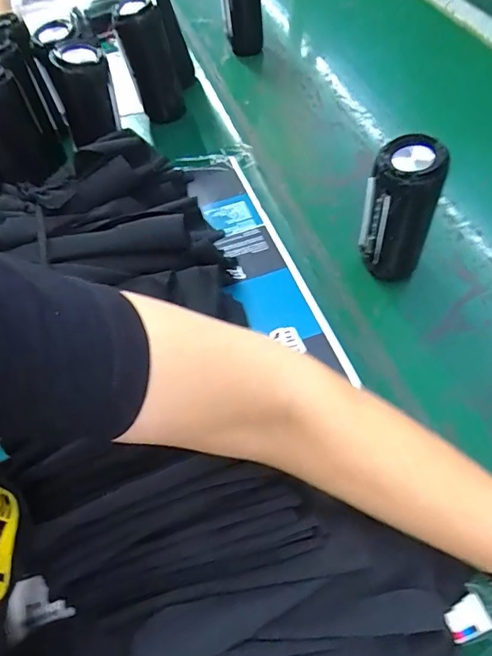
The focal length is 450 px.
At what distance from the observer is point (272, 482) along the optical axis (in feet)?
0.974

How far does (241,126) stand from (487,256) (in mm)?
368

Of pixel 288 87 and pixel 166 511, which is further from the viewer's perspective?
pixel 288 87

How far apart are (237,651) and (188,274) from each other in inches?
10.83

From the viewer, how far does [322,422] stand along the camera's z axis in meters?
0.249

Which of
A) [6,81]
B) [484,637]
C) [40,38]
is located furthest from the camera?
[40,38]

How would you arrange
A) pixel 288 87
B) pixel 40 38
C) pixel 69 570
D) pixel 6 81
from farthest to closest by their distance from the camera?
pixel 288 87
pixel 40 38
pixel 6 81
pixel 69 570

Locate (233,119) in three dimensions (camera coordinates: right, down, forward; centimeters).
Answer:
(-1.8, -30.5, 65.9)

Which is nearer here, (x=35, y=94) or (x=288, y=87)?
(x=35, y=94)

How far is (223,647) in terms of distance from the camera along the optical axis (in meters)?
0.259

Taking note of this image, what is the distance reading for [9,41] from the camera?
0.494 metres

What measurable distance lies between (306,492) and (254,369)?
11.1 cm

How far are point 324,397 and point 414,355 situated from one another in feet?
0.710

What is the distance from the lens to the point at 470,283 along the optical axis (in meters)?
0.479

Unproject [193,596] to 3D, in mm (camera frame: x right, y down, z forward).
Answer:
(-32, 163, 274)

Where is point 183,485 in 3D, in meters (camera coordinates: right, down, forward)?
(-0.041, 0.102, 0.294)

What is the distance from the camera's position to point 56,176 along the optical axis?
427mm

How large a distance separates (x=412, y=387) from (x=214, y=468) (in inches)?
8.39

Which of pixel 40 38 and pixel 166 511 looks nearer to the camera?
pixel 166 511

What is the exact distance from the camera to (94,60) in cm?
48.2

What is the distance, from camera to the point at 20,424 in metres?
0.189

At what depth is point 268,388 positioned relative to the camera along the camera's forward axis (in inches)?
9.34
